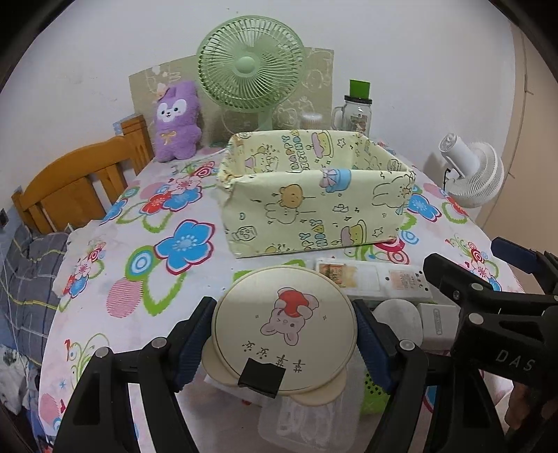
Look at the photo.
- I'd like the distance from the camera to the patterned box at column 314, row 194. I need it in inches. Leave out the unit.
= 7.1
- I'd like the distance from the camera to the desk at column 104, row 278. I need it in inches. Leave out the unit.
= 8.4
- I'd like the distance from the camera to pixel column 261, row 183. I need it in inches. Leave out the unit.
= 6.6
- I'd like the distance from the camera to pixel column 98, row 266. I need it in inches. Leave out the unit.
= 9.0
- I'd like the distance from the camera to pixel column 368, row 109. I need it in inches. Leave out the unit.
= 16.8
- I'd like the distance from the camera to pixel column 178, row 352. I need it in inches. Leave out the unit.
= 2.6
